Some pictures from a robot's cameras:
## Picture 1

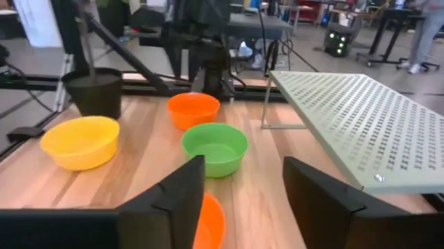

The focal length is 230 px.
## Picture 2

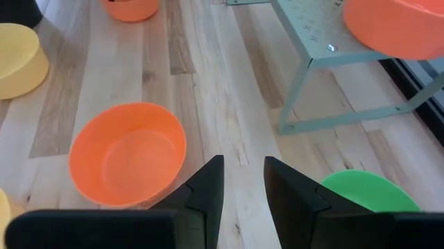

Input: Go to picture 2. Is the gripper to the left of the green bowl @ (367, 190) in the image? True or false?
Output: true
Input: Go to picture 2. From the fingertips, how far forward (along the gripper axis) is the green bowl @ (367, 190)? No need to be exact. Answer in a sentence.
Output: Counting only the direction the gripper points, the green bowl @ (367, 190) is ahead of the jaw tips by 10 cm.
